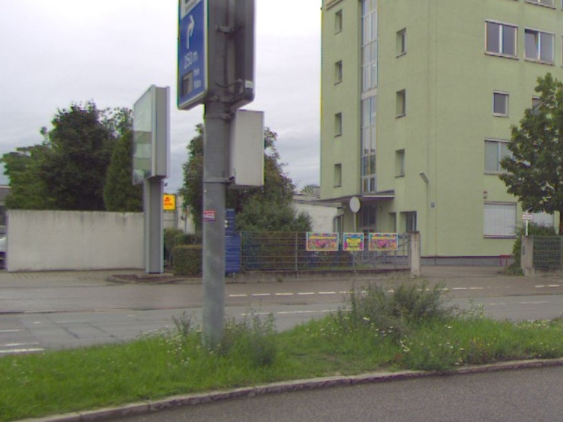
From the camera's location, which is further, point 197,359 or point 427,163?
point 427,163

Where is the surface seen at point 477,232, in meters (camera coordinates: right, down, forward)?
(10.91, 1.16, 40.10)

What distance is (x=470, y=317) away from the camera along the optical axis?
8.80 metres

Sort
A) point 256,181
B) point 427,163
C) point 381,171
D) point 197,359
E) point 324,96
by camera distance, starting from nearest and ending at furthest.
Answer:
point 197,359 → point 256,181 → point 427,163 → point 381,171 → point 324,96

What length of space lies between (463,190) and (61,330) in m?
30.6

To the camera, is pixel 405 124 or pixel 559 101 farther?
pixel 405 124

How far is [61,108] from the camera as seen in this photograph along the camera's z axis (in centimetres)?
4321

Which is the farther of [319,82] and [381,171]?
[319,82]

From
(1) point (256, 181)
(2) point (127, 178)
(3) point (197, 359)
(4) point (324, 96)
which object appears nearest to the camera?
(3) point (197, 359)

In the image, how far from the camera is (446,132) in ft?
130

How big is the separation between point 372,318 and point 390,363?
1080 mm

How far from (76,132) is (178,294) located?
22.7 metres

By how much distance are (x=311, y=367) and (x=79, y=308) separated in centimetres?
1228

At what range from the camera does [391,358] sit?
7635 mm

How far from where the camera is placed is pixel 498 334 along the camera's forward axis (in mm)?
8153

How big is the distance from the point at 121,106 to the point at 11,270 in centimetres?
2178

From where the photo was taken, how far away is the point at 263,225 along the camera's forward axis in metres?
25.6

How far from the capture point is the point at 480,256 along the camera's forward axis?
40.3 m

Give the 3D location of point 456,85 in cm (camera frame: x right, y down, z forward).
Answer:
(969, -668, 4001)

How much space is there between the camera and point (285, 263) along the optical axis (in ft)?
84.7

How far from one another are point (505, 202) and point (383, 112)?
348 inches

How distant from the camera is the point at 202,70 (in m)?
7.55

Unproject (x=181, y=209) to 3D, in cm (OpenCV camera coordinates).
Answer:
(-377, -3, 3022)
